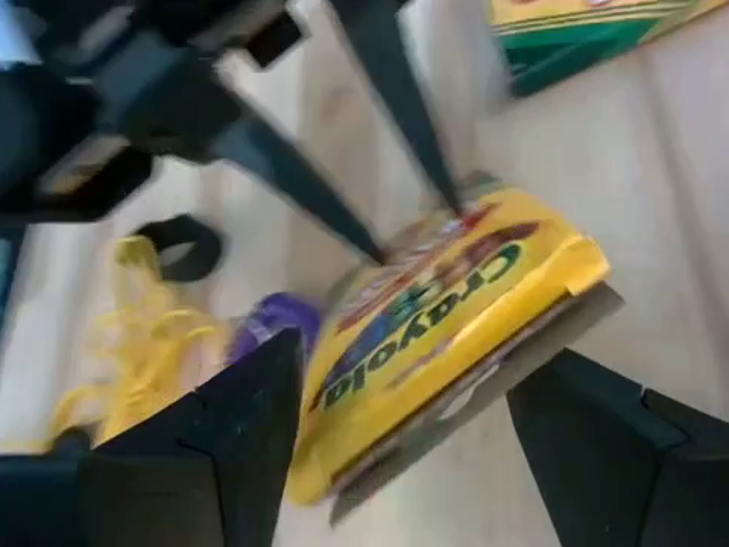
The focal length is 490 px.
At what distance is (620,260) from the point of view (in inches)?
5.56

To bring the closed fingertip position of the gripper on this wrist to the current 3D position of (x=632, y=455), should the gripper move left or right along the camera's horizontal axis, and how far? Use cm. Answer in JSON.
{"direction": "right", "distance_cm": 2.4}

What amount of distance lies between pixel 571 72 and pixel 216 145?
0.12 metres

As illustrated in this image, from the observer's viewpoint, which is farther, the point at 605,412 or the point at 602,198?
the point at 602,198

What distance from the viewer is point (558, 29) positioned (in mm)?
164

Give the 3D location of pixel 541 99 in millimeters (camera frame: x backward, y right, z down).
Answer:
(-171, 61, -60)

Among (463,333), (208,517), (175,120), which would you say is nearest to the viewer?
(208,517)

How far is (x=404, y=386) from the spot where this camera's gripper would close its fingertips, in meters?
0.03

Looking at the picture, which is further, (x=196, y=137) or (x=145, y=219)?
(x=145, y=219)

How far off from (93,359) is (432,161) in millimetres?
215

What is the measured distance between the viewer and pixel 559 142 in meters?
0.16

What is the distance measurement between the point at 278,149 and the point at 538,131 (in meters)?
0.09

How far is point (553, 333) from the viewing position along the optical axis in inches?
3.14

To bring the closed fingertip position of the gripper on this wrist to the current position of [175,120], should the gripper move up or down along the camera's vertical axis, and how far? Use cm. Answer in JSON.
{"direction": "up", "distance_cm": 5.7}

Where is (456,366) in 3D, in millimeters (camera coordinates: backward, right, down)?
(-82, 15, 15)

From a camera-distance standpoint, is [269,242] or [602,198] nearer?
[602,198]

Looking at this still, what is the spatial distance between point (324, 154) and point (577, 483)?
17.2 cm

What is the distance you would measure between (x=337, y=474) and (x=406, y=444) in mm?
13

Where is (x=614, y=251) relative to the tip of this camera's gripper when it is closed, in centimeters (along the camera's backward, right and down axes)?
(-3.4, 6.2, -2.4)

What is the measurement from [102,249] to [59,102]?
0.552 ft

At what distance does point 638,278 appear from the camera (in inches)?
5.41

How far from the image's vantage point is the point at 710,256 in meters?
0.13

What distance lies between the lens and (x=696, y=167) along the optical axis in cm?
13.8

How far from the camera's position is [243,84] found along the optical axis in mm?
267

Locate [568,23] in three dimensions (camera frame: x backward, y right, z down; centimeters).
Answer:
(-16.2, 6.8, -8.3)

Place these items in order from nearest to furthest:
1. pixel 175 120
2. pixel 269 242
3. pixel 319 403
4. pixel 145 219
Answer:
pixel 319 403, pixel 175 120, pixel 269 242, pixel 145 219

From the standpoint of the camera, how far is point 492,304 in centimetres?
8.2
